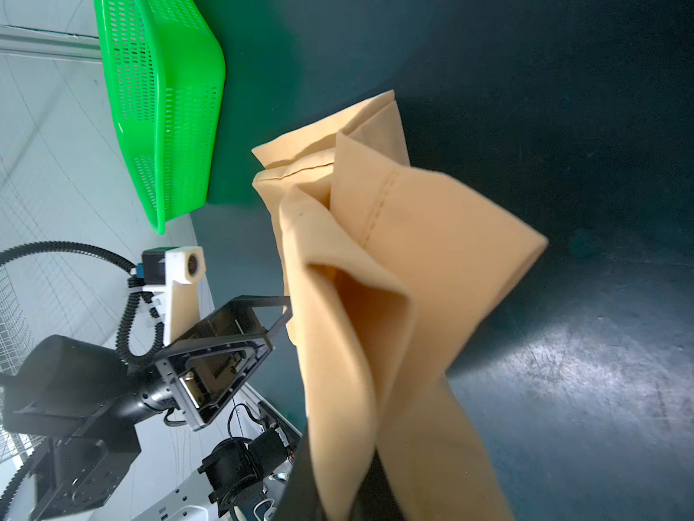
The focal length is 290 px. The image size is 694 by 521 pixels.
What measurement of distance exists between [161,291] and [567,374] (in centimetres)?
32.0

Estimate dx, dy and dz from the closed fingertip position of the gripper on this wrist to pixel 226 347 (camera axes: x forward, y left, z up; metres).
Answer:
(0.143, 0.094, -0.019)

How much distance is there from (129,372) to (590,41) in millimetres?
406

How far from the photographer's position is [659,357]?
154mm

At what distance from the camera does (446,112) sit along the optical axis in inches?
7.68

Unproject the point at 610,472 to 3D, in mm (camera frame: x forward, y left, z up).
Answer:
(182, -154, -117)

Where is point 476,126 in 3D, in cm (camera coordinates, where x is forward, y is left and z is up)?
(18.5, -8.0, 7.8)

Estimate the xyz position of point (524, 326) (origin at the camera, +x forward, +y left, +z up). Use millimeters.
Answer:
(196, -114, -40)

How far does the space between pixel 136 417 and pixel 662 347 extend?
0.41 meters

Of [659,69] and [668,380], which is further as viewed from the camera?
[668,380]

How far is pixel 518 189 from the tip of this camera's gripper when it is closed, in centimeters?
16.1

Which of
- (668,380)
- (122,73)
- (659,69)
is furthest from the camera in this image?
(122,73)

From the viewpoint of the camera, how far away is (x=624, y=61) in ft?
0.44

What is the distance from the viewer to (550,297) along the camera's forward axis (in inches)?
7.13

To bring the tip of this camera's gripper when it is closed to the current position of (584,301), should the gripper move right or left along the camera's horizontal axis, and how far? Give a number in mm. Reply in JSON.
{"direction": "right", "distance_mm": 137}

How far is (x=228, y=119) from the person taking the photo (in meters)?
0.42

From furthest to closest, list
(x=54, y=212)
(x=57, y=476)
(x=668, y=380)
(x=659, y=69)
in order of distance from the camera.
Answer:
1. (x=54, y=212)
2. (x=57, y=476)
3. (x=668, y=380)
4. (x=659, y=69)

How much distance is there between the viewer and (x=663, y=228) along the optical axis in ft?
0.46

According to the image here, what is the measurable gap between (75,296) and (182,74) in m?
0.53

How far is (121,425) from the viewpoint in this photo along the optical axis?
0.943ft

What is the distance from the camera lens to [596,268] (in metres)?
0.16

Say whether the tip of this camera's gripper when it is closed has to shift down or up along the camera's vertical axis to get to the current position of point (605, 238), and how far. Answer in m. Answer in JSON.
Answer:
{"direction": "up", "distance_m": 0.059}

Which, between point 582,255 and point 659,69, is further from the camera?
point 582,255

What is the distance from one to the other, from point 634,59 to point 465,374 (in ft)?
0.65

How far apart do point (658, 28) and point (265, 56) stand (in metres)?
0.32

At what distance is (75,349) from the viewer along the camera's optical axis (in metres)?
0.24

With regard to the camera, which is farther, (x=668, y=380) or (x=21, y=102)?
(x=21, y=102)
